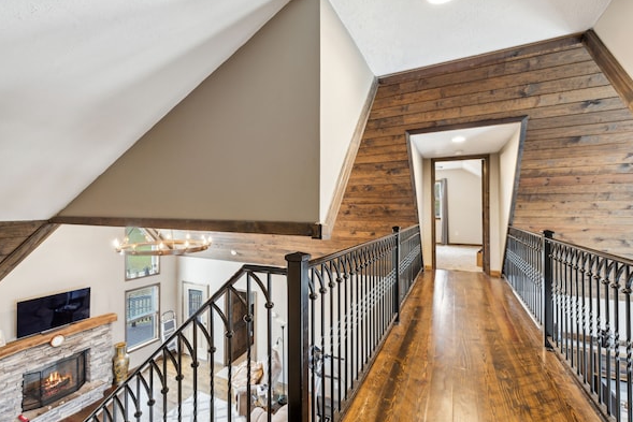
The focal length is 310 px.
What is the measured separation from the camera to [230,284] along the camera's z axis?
4.65 feet

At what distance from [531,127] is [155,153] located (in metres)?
3.81

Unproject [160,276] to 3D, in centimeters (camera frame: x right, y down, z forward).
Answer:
(-390, 164, 749)

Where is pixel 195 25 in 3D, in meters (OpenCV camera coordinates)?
(-0.64, -0.98, 1.60)

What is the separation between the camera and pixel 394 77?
2.44 meters

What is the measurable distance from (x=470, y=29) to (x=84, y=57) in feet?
7.12

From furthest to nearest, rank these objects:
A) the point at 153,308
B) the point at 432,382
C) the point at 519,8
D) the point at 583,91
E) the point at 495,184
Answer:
the point at 153,308 > the point at 495,184 > the point at 583,91 > the point at 432,382 > the point at 519,8

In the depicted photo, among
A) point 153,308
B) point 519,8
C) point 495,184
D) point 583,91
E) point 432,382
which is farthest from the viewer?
point 153,308

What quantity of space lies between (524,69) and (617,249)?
2.89m

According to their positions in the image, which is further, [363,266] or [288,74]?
[363,266]

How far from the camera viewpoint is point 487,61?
216cm

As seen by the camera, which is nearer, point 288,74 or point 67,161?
point 288,74

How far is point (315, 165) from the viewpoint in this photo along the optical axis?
1660 millimetres

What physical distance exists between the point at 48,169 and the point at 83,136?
0.50m

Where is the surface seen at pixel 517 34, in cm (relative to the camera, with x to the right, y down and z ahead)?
(122, -107, 193)

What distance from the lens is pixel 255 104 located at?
1850 millimetres

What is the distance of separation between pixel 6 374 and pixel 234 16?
6.47 metres

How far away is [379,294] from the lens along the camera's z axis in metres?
2.57

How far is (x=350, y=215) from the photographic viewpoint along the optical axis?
5250mm

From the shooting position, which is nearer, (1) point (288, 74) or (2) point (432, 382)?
(1) point (288, 74)

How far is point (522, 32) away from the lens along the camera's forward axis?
1.91 m

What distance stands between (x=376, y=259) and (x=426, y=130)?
84.1 inches

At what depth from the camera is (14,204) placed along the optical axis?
2.57m
